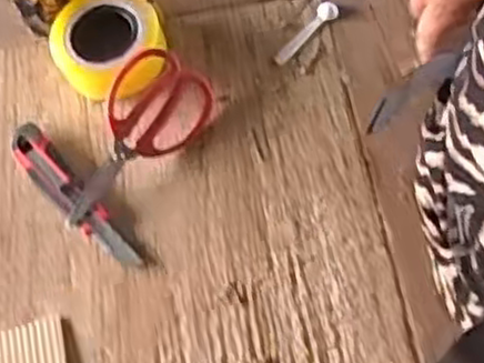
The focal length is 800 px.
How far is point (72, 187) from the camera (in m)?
0.774
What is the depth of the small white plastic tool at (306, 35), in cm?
87.1
